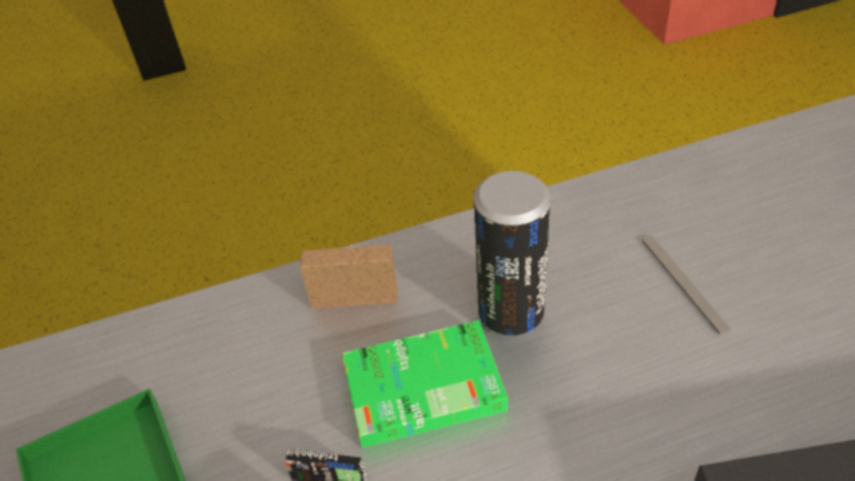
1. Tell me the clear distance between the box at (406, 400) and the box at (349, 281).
0.05m
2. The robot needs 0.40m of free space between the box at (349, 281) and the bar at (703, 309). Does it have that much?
no
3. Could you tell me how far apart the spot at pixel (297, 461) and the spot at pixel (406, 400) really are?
0.09m
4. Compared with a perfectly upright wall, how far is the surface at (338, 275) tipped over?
0 degrees
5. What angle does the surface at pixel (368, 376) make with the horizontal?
0 degrees
